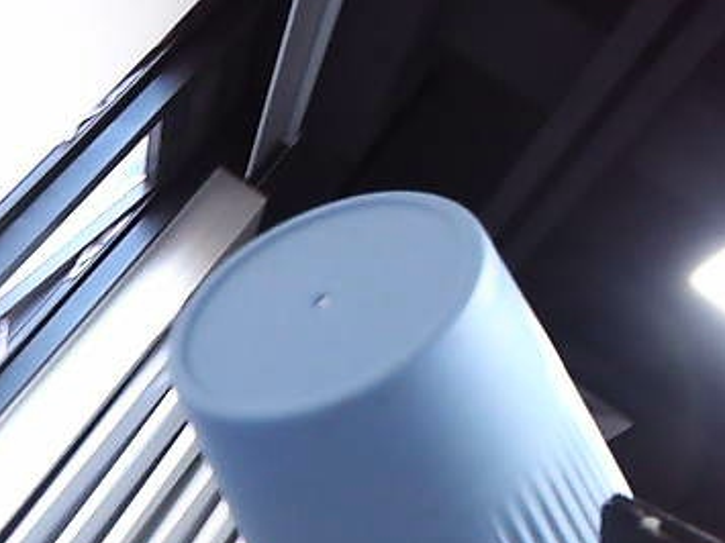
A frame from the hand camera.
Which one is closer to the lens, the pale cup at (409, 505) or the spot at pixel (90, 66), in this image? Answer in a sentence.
When the pale cup at (409, 505) and the spot at pixel (90, 66) are compared by distance to the camera, the closer is the pale cup at (409, 505).
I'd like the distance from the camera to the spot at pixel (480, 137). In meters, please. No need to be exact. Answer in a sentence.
The camera is separated from the spot at pixel (480, 137) by 3.22 meters.
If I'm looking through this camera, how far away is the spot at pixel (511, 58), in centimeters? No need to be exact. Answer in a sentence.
The distance between the lens and the spot at pixel (511, 58) is 288 centimeters.
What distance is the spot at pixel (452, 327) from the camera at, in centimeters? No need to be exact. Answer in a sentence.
From the viewpoint of this photo, the spot at pixel (452, 327) is 17 centimeters away.
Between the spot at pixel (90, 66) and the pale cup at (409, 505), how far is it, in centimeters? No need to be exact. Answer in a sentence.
The direct distance between the pale cup at (409, 505) and the spot at pixel (90, 66) works out to 139 centimeters.
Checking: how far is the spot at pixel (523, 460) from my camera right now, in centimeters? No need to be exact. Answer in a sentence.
Seen from the camera, the spot at pixel (523, 460) lies at a depth of 17 centimeters.
